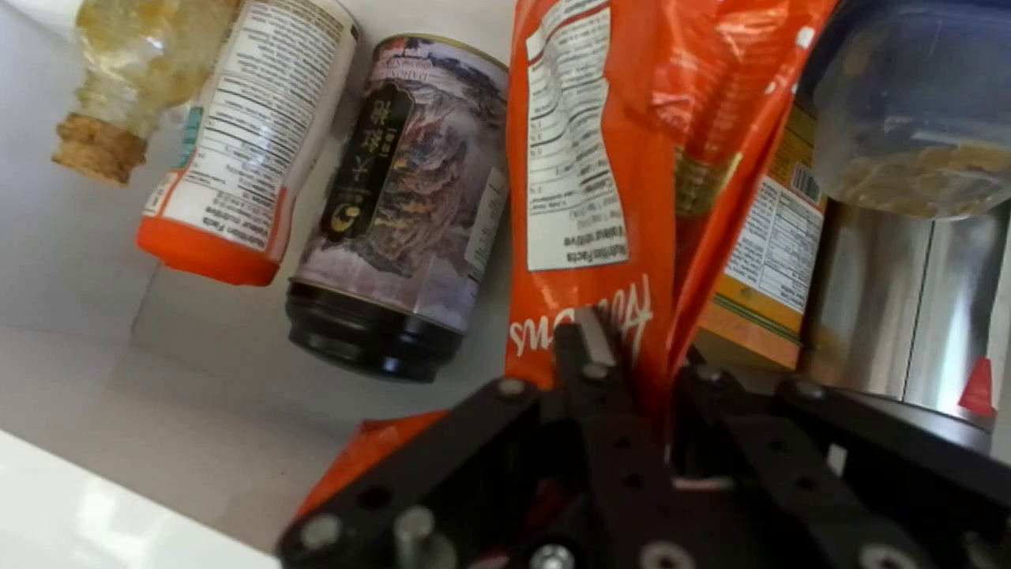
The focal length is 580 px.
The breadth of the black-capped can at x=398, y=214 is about 8.5 centimetres.
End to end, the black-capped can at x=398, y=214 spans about 16.4 centimetres.
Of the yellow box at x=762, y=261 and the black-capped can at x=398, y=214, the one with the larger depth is the black-capped can.
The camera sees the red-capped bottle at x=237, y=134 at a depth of 24.4 centimetres.
